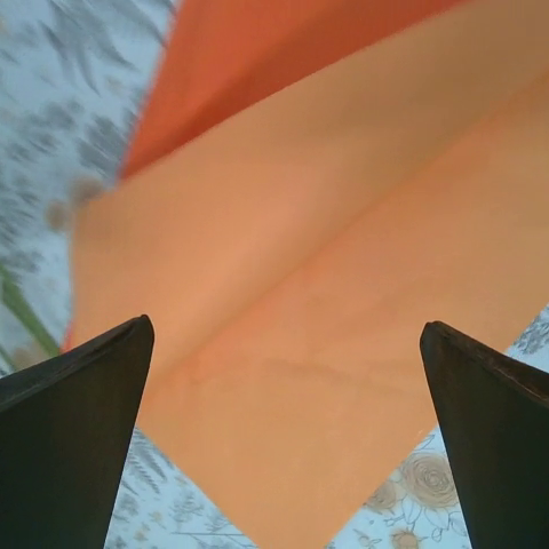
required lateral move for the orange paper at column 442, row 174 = right
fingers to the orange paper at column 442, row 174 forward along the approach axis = 11.1 centimetres
